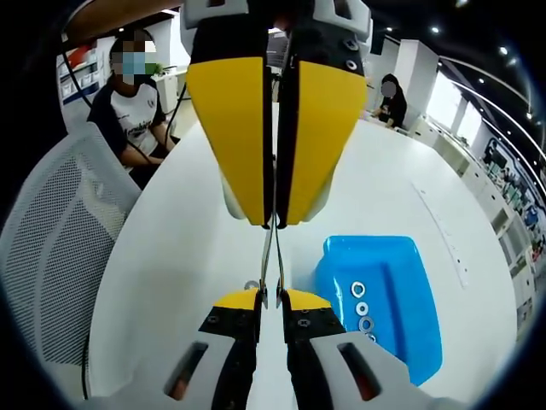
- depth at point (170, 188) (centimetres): 25.1
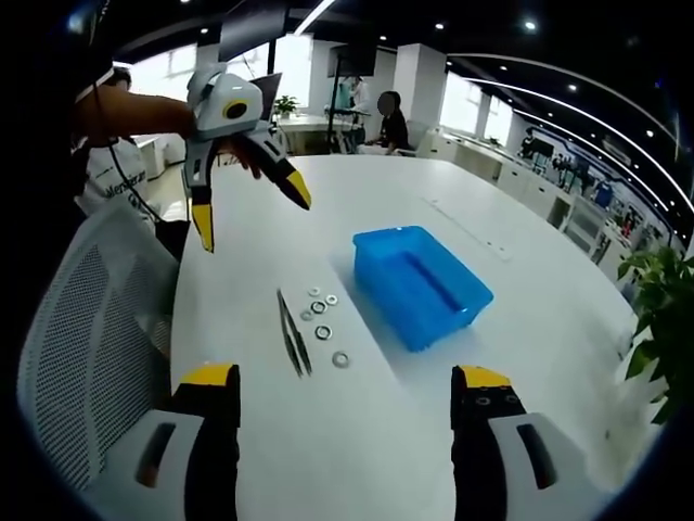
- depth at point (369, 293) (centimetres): 29.8
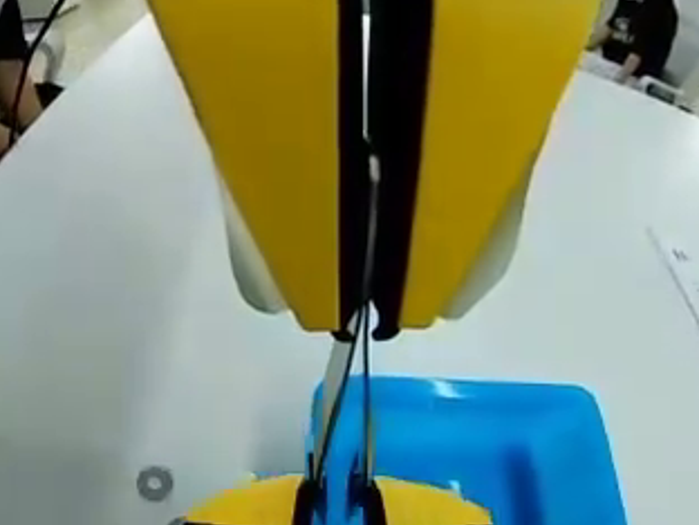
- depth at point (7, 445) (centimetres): 16.4
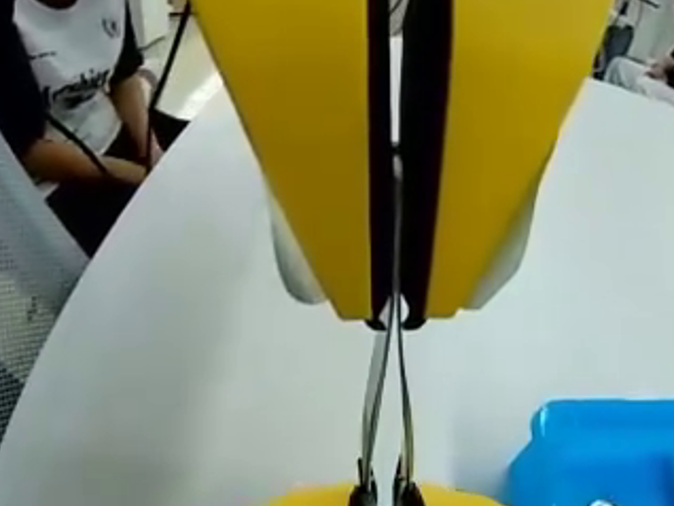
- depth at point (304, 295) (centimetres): 5.7
